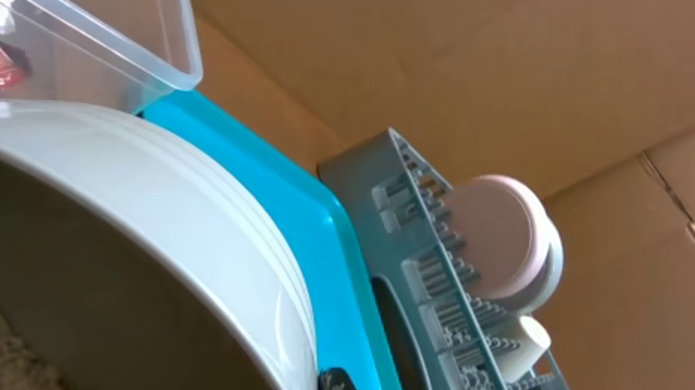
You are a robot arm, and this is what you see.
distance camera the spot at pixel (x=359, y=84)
About 71.6 centimeters

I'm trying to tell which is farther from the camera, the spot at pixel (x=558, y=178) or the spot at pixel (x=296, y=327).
The spot at pixel (x=558, y=178)

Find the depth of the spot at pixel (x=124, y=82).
About 21.1 centimeters

